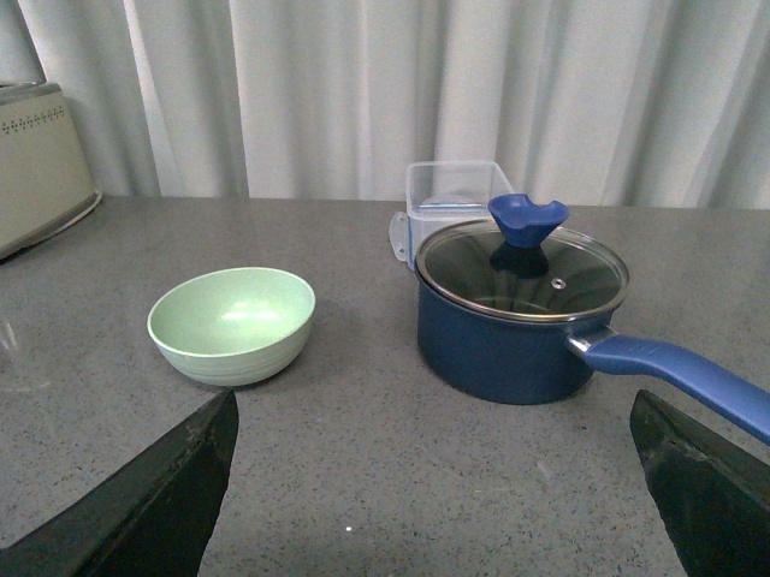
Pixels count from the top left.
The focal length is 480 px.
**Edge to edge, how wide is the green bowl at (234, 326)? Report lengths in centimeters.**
12.5 centimeters

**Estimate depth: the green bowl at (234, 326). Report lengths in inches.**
17.8 inches

